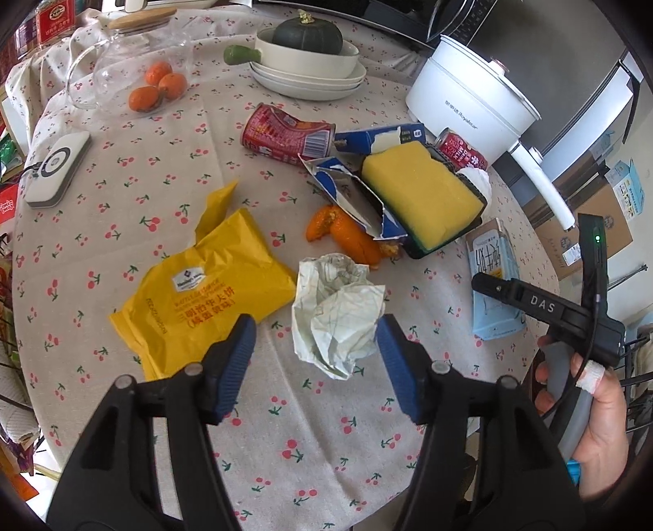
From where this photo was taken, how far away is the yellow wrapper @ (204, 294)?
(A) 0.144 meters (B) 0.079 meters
(A) 0.144 meters
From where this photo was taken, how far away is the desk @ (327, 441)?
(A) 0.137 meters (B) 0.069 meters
(A) 0.137 meters
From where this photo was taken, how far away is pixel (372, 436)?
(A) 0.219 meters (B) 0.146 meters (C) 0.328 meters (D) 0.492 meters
(B) 0.146 meters
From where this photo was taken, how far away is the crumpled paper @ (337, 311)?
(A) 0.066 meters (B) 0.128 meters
(B) 0.128 meters
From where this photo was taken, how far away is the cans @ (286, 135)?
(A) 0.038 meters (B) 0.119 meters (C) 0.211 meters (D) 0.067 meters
(C) 0.211 meters
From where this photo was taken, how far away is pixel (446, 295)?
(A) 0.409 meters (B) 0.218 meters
(B) 0.218 meters
